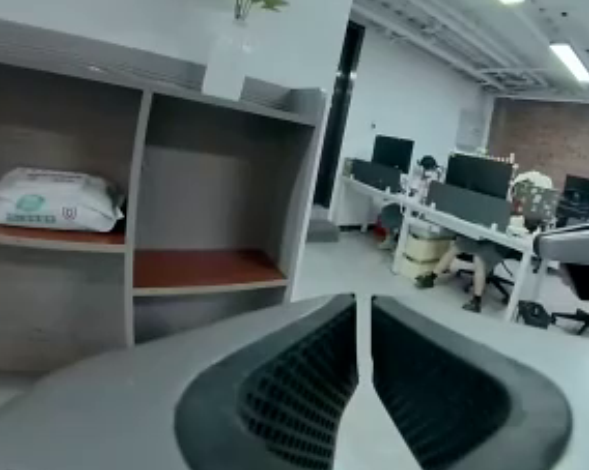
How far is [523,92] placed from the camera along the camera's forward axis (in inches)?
149.99

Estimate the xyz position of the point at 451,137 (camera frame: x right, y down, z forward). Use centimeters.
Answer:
(247.9, -148.2, 439.2)

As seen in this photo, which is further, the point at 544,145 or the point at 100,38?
the point at 544,145

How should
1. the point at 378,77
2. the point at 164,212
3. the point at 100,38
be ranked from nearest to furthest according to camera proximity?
the point at 100,38 → the point at 164,212 → the point at 378,77

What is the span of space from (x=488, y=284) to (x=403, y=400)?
3385 mm

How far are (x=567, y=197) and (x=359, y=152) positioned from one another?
278.0 centimetres

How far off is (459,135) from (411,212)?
8.093 ft

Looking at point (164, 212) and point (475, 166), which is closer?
point (164, 212)

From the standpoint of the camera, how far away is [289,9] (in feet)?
1.617

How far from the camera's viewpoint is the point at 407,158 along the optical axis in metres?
3.027

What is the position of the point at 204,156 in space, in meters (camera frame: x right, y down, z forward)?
(-0.163, -0.133, 0.548)

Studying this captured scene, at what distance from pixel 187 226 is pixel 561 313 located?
3.040 m

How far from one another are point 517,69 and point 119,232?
4877 mm

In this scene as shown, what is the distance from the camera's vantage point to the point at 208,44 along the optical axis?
471 mm

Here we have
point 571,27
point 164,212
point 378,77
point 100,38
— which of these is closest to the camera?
point 100,38

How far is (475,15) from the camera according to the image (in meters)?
2.406

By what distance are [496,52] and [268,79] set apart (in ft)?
13.402

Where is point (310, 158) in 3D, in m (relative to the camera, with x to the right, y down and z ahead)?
(0.023, -0.122, 0.497)

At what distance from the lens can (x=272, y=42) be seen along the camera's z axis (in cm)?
50.9

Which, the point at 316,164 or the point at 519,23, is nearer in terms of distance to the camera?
the point at 316,164

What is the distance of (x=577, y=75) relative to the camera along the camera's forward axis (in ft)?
7.571

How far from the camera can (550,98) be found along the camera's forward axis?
3463 mm

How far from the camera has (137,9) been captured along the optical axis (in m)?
0.403
